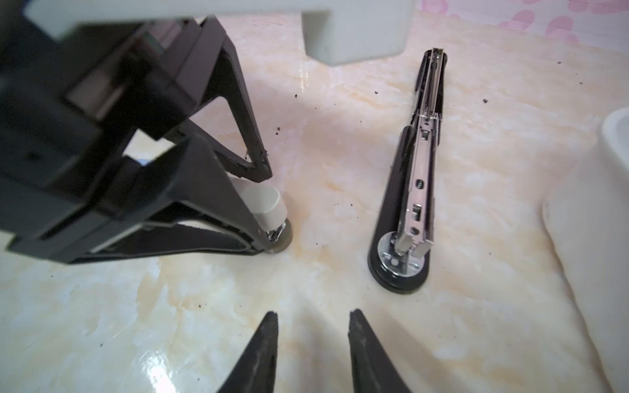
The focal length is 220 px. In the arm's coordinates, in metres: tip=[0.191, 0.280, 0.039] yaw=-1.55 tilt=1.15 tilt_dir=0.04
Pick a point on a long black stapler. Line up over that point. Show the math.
Long black stapler: pixel (415, 190)
Spot straight below the gripper: (313, 337)
Error right in the image ≈ 0.069 m
Error up in the image ≈ 0.073 m
Image right, in the arm's axes = (cos(yaw), sin(yaw)) = (cos(-1.55), sin(-1.55)) = (0.021, -1.000)
Image up, in the arm's axes = (-sin(yaw), cos(yaw)) = (1.000, 0.021)
Move = error right · image right + error up · image up = 0.069 · (0.021, -1.000) + 0.073 · (1.000, 0.021) = (0.074, -0.067) m
Target = tip + move = (0.191, 0.280) + (0.074, -0.067) = (0.265, 0.213) m
Length of the move = √(0.074² + (-0.067)²) = 0.100 m
Lined up before moving (within 0.02 m)? 0.100 ≥ 0.02, so no
